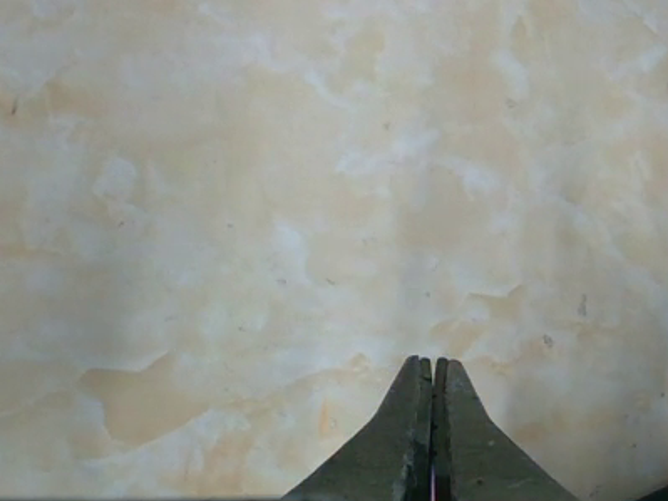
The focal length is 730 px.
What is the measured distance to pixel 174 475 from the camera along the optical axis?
0.255 m

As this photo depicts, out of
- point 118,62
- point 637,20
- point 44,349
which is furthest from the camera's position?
point 637,20

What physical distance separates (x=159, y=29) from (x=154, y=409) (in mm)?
142

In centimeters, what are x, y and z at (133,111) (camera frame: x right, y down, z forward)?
(-7.2, -5.0, 27.9)

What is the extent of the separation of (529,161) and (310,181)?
10.4 cm

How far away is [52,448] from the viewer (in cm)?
24.7

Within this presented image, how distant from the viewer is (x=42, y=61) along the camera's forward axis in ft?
0.899

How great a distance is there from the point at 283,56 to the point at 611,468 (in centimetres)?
22.5

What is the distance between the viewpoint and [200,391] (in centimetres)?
26.4

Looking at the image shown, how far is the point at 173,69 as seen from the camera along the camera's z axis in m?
0.287

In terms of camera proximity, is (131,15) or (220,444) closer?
(220,444)

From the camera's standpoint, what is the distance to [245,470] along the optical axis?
262mm

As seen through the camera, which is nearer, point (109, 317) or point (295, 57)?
point (109, 317)

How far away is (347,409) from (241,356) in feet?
0.147

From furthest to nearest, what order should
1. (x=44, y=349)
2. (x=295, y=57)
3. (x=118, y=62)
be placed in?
(x=295, y=57), (x=118, y=62), (x=44, y=349)

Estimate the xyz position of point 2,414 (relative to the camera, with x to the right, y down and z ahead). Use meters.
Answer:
(-0.105, 0.053, 0.246)

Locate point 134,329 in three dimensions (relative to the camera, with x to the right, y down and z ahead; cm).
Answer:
(-6.8, 2.8, 26.2)

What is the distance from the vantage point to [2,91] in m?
0.268

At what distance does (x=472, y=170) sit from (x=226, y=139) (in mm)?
105

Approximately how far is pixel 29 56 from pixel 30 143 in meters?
0.032

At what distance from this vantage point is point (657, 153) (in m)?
0.347

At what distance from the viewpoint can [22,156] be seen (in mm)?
265

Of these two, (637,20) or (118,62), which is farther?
(637,20)
